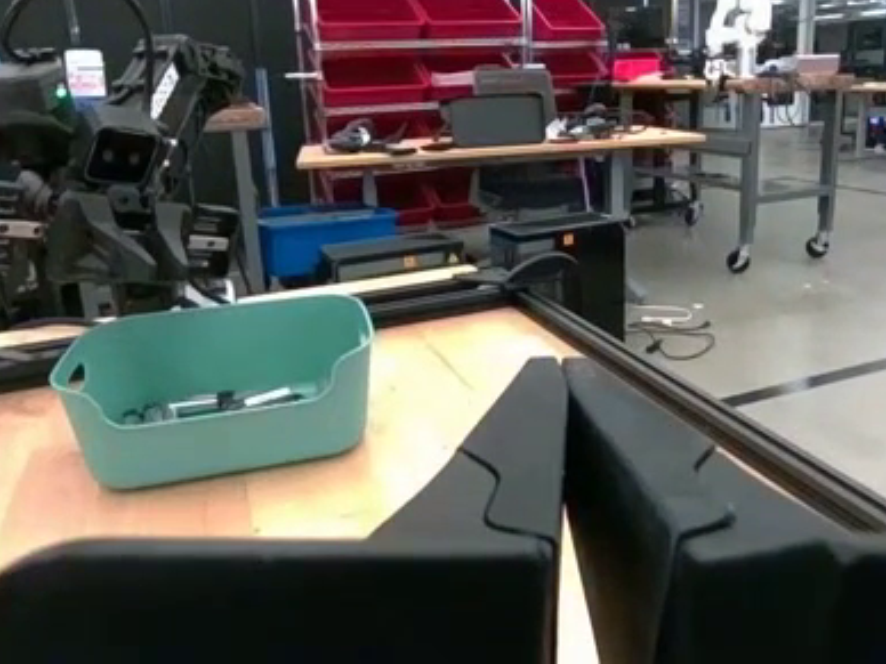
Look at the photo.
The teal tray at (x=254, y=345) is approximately 0.19 meters in width.
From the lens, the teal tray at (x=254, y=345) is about 0.58 meters away.
